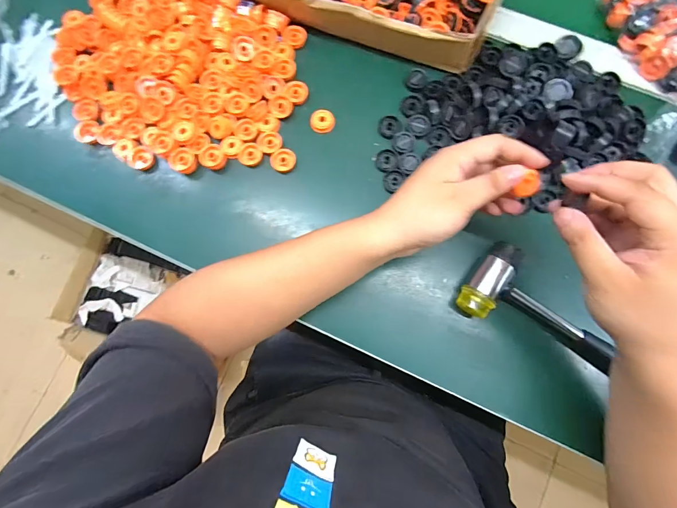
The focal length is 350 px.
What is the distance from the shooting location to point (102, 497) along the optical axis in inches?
6.66

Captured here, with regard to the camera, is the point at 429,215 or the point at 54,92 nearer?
the point at 429,215

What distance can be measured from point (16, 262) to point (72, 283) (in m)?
0.444

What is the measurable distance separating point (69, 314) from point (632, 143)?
1.287 m

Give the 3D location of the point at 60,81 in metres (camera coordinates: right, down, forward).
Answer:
(-0.329, -0.204, 0.415)

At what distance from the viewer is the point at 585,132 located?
36.2cm

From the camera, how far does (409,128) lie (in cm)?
39.9

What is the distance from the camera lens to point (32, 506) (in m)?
0.159

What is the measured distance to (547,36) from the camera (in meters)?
0.406

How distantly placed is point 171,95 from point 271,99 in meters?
0.113

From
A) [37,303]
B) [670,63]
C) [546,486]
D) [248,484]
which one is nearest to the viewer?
[248,484]

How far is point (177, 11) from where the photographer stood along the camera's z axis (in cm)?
41.0

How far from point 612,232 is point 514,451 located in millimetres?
1068

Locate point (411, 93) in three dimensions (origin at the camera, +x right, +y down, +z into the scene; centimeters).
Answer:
(8.5, -18.5, 40.6)

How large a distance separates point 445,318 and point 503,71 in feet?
0.924

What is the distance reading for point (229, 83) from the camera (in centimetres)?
40.6

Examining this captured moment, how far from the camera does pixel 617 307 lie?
0.240m

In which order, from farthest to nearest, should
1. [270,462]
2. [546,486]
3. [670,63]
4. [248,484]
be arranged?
[546,486]
[670,63]
[270,462]
[248,484]

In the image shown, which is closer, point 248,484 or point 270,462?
point 248,484

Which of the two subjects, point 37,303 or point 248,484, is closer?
point 248,484

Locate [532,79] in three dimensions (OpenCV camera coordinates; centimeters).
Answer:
(21.6, -19.4, 39.1)

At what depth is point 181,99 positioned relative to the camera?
16.05 inches

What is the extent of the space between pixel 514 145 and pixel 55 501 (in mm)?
361
